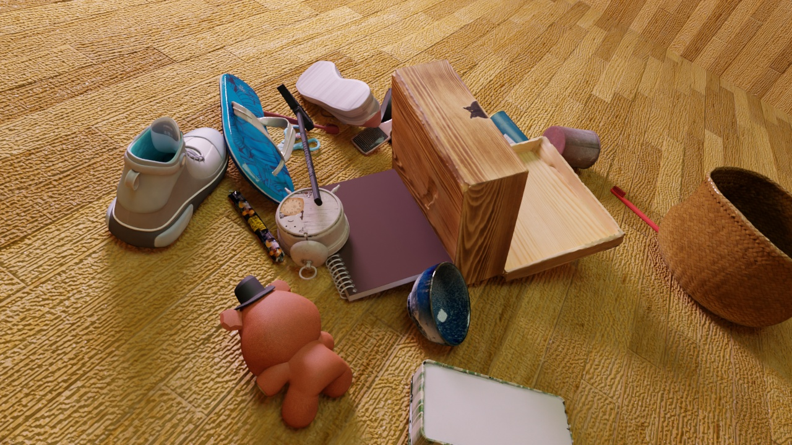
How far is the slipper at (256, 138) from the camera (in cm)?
90.4
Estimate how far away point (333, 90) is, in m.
1.050
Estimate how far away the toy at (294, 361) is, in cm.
64.5
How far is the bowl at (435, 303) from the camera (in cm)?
78.2
